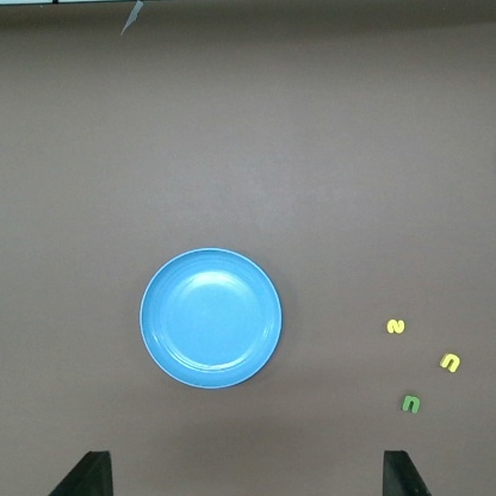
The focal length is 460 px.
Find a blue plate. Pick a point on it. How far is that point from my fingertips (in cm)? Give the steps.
Where the fingertips would meet: at (248, 461), depth: about 16.4 cm
Blue plate: at (211, 311), depth: about 66.6 cm
Ahead = object depth - fingertip depth = 66.6 - 16.4 = 50.2 cm
Right of the fingertips: about -8.5 cm
Down from the fingertips: about -2.6 cm
Distance = sqrt(ahead^2 + right^2 + down^2) = sqrt(50.2^2 + (-8.5)^2 + (-2.6)^2) = 51.0 cm
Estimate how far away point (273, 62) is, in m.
0.656
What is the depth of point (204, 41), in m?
0.652
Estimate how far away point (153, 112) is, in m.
0.655
